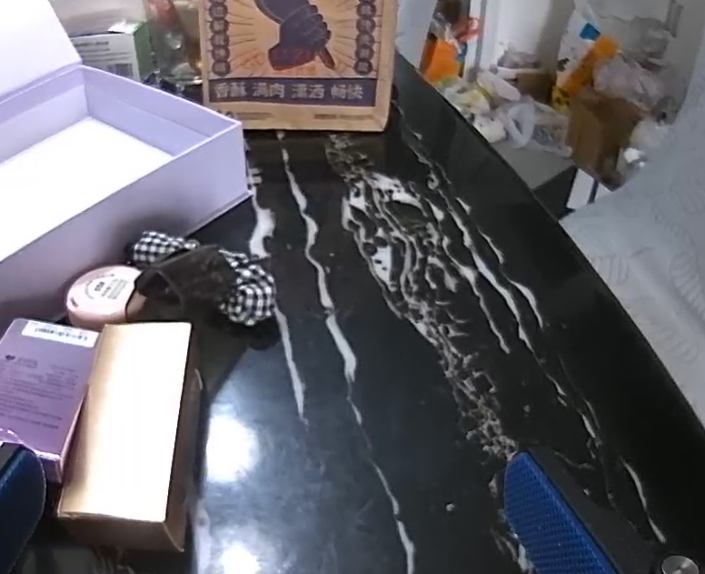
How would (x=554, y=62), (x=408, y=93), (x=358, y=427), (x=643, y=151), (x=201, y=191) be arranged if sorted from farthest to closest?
(x=554, y=62), (x=643, y=151), (x=408, y=93), (x=201, y=191), (x=358, y=427)

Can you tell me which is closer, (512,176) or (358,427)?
(358,427)

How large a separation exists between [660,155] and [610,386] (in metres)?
0.644

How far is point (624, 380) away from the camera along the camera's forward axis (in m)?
0.290

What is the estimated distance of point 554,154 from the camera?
1.906m

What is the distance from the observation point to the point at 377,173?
42.3cm

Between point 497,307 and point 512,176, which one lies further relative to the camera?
point 512,176

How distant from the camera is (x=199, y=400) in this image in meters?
0.257

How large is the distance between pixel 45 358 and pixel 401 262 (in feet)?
0.707

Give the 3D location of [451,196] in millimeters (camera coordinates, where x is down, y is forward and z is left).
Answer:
(-66, 406, -73)

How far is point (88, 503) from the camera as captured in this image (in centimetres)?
18.5

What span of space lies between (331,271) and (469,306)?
8.6 centimetres

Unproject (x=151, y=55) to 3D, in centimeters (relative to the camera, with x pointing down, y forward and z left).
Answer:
(-24.1, 51.9, 20.3)

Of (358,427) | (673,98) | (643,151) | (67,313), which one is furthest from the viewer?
(673,98)

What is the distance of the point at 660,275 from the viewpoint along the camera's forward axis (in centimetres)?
74.0

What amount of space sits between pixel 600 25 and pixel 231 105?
1904 millimetres

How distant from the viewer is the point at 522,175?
1.790 meters

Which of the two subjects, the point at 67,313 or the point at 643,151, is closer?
the point at 67,313

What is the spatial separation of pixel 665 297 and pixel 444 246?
1.764 feet

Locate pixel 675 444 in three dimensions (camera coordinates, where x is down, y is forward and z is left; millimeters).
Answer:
(84, 260, -178)

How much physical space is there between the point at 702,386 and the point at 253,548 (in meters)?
0.667

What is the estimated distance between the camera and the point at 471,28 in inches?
78.13

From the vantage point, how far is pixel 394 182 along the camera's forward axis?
416 mm
